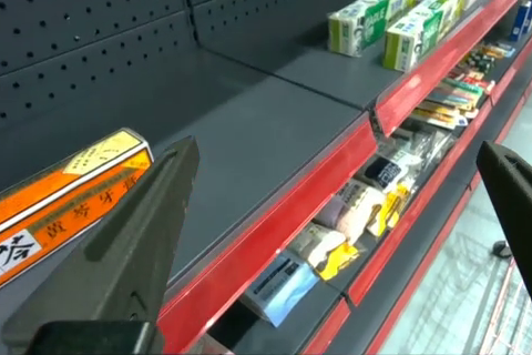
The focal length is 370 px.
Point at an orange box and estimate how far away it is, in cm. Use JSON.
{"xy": [14, 229], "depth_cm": 25.5}
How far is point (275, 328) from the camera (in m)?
0.659
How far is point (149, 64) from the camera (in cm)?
51.2
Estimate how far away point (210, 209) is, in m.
0.312
